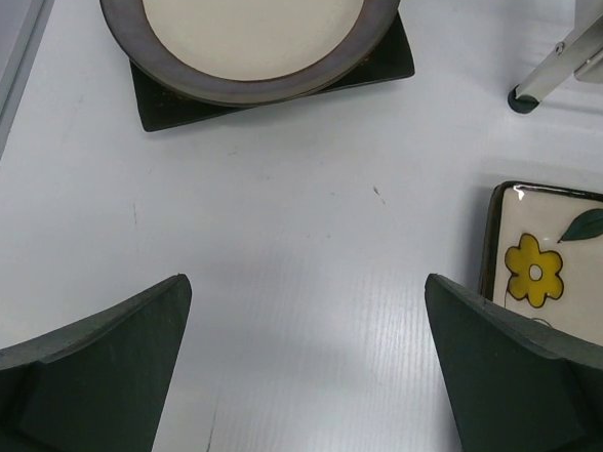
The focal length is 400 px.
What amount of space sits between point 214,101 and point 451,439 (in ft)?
0.932

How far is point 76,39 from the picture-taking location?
1.112 ft

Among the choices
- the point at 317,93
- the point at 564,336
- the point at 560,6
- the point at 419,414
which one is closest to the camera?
the point at 564,336

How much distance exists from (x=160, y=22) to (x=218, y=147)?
10.0 cm

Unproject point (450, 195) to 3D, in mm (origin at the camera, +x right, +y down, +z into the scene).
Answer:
(114, -23, 306)

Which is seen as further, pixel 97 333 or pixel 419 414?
pixel 419 414

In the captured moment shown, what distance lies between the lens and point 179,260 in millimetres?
300

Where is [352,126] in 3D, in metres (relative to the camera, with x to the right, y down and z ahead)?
(0.040, -0.078, 0.319)

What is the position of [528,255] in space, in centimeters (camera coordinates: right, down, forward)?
(15.7, 2.1, 27.2)

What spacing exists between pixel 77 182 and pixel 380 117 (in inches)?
9.53

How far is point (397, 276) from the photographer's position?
0.295m

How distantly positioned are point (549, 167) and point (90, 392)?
0.337 meters

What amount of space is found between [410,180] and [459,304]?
0.207m

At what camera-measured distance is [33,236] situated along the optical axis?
1.004 feet

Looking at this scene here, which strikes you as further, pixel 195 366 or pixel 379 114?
pixel 379 114

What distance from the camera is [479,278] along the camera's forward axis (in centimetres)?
29.3

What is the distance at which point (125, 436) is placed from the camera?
0.322ft

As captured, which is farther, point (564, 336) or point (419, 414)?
point (419, 414)

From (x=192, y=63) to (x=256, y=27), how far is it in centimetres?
5.6

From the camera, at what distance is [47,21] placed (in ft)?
1.127

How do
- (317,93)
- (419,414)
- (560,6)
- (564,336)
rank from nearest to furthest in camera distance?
1. (564,336)
2. (419,414)
3. (317,93)
4. (560,6)

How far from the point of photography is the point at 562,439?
0.220 feet

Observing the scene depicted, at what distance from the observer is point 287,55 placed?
0.987ft
